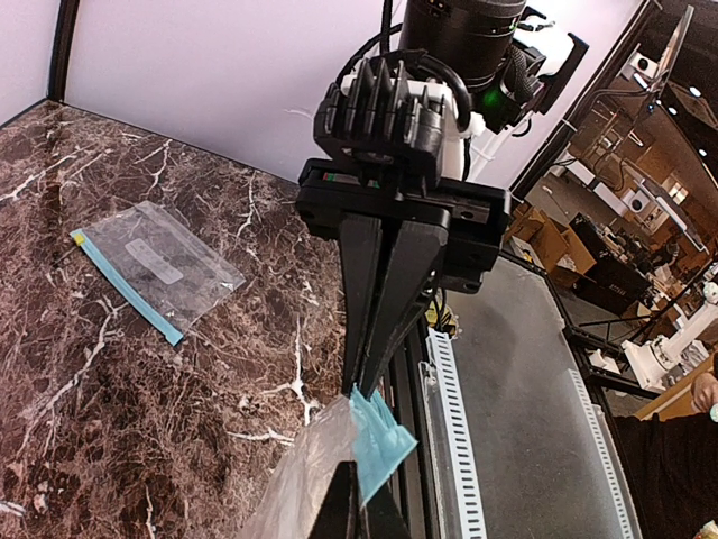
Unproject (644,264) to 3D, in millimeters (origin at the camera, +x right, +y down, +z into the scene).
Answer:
(3267, -78, 3394)

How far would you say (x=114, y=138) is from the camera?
1.830ft

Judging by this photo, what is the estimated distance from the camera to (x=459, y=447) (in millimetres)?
441

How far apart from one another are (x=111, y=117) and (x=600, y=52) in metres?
1.007

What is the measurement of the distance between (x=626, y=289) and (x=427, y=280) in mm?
4014

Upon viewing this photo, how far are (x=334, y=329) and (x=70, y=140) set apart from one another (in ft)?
1.754

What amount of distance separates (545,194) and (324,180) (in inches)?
161.57

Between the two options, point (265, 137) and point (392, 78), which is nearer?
point (392, 78)

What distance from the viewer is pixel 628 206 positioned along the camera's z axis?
0.690 meters

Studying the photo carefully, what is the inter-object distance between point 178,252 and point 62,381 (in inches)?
8.43

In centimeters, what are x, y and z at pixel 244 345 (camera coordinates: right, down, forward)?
(-11.8, 8.2, 41.6)

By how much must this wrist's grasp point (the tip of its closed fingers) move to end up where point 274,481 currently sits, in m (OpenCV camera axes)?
(-0.073, 0.142, 0.227)

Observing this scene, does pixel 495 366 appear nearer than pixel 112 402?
No

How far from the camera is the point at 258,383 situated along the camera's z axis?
0.390 metres

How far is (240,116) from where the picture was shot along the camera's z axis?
67.9 cm

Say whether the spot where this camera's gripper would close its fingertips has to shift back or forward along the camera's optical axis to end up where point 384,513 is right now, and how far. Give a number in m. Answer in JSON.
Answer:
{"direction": "back", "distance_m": 0.026}

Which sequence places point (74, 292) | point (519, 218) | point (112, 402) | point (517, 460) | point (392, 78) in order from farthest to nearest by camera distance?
point (519, 218) → point (517, 460) → point (74, 292) → point (112, 402) → point (392, 78)

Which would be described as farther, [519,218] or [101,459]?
[519,218]

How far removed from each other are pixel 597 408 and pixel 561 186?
13.213ft

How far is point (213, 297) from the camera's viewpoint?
427 mm

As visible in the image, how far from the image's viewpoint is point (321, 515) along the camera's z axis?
6.7cm

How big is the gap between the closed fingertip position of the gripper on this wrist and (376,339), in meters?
0.071

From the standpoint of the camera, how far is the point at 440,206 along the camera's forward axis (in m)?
0.170

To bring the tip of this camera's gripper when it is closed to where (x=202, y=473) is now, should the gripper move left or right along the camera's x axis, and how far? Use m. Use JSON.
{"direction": "left", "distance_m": 0.134}

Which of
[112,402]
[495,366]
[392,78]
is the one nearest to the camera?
[392,78]

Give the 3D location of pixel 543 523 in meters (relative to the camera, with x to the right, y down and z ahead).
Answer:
(0.263, 0.342, 0.398)

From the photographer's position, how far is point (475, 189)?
166 millimetres
